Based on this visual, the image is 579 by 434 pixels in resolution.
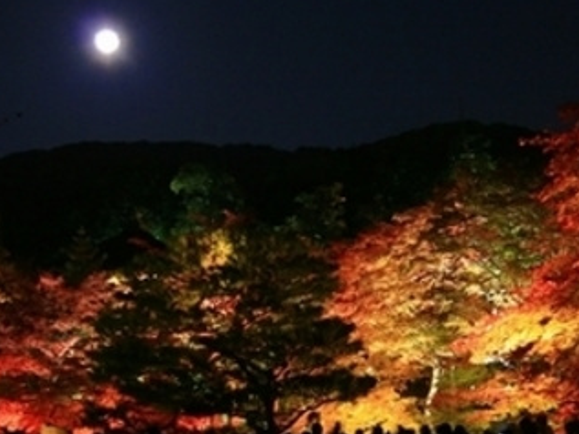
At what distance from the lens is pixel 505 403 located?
877 inches

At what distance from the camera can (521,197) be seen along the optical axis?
2484cm

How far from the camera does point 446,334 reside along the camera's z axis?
24.2 m

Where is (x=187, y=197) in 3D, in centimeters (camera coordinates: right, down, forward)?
(-353, -65, 4180)

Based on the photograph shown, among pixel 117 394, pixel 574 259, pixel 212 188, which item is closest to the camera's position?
pixel 574 259

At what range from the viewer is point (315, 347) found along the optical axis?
2259 cm

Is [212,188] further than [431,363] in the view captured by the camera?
Yes

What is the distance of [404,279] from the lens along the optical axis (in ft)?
80.2

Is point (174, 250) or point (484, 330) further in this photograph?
point (174, 250)

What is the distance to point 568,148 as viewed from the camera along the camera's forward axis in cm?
1859

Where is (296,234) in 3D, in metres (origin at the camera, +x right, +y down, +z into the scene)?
(0.15, 0.36, 24.91)

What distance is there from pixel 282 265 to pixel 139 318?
2946 millimetres

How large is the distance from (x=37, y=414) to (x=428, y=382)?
920 centimetres

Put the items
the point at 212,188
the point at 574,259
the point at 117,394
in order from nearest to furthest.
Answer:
the point at 574,259
the point at 117,394
the point at 212,188

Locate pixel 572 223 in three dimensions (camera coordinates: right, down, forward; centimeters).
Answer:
(413, 9, 1731)

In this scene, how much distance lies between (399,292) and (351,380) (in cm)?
238

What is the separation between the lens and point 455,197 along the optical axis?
80.7 feet

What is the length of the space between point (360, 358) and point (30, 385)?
625cm

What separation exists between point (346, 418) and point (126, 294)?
547cm

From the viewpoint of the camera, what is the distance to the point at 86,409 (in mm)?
21855

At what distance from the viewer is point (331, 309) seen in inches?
923

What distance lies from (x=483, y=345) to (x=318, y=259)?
411 cm
